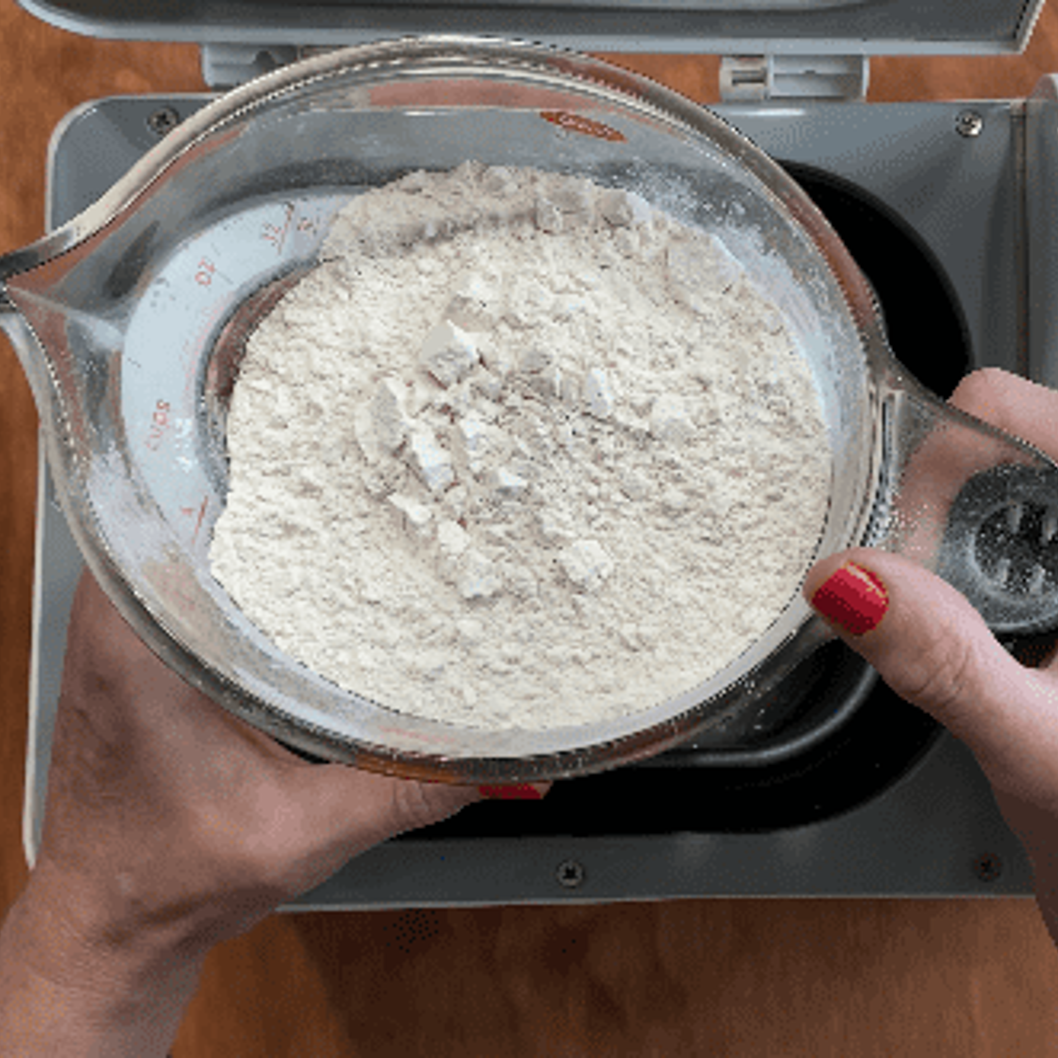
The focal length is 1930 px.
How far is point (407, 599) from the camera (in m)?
0.433
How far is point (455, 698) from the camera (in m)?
0.437
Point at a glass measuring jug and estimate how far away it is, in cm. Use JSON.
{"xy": [270, 222], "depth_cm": 48.3}
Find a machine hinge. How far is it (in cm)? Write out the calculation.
Location: (794, 78)
Edges: (720, 78), (867, 78)
Span in pixels = 867 - 720 = 147 px
Actual span: about 4.3 cm
Distance = focal length * actual span / span in pixels = 1930 * 4.3 / 147 = 56.5 cm
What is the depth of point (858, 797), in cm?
56.3
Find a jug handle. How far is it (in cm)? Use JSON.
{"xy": [979, 513], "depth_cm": 44.9}
